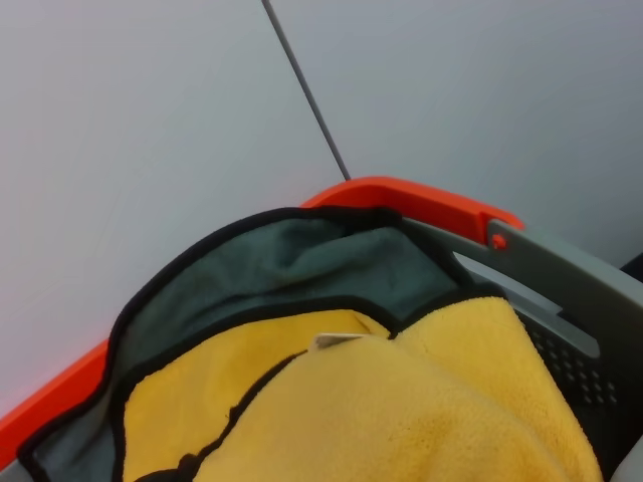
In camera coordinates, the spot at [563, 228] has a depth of 21.3 in.
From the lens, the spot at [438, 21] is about 16.4 in away.
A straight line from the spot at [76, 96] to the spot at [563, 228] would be 16.1 in long.
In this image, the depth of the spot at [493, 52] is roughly 17.4 in.
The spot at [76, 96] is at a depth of 13.5 in.
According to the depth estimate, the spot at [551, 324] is 13.0 in from the camera.
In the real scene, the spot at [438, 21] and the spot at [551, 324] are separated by 8.5 in, point to point.
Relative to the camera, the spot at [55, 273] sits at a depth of 15.0 in.
